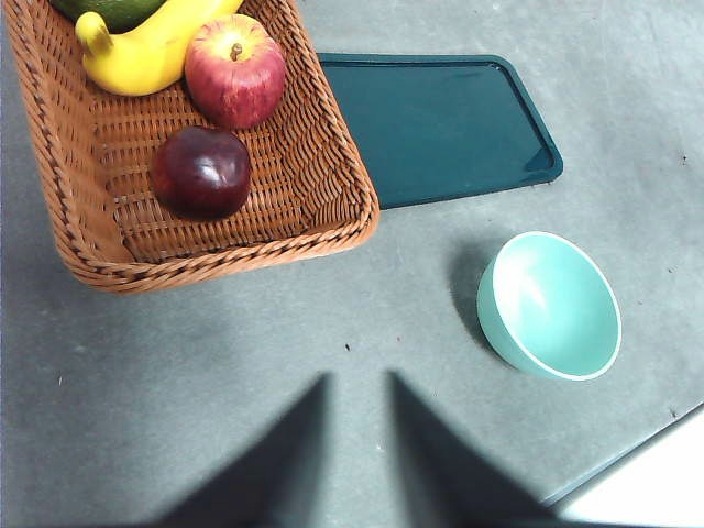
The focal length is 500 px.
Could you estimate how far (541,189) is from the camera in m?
0.519

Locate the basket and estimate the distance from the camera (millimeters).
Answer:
[331, 144], 364 millimeters

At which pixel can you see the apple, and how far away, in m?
(237, 68), 0.336 m

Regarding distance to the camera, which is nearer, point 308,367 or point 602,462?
point 308,367

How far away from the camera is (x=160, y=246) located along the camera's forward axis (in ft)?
1.100

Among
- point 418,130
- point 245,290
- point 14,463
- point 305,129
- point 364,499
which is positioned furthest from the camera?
point 418,130

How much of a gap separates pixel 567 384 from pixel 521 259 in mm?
114

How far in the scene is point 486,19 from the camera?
1.980ft

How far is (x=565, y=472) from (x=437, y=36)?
0.451m

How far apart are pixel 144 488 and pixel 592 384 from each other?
0.363 metres

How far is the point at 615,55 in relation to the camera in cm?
68.7

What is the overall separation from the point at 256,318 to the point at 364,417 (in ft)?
0.336

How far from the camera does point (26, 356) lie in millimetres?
288

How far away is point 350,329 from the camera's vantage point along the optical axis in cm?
37.3

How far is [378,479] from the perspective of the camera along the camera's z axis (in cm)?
33.6

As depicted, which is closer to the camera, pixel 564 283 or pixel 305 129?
pixel 305 129

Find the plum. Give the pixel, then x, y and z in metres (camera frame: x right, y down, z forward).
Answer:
[200,172], at (-0.097, -0.056, 0.303)

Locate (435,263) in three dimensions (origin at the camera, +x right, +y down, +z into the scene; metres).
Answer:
(0.064, -0.001, 0.429)

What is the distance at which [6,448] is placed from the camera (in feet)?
0.875

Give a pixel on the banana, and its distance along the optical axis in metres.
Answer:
(149, 50), 0.332 metres

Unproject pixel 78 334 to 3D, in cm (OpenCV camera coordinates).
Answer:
(-17.0, 4.2, 30.2)

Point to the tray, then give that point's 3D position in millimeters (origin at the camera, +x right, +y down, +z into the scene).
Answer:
[435, 125], at (73, -137, 492)

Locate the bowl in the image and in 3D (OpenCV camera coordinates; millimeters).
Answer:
(550,305), at (173, 37, 456)
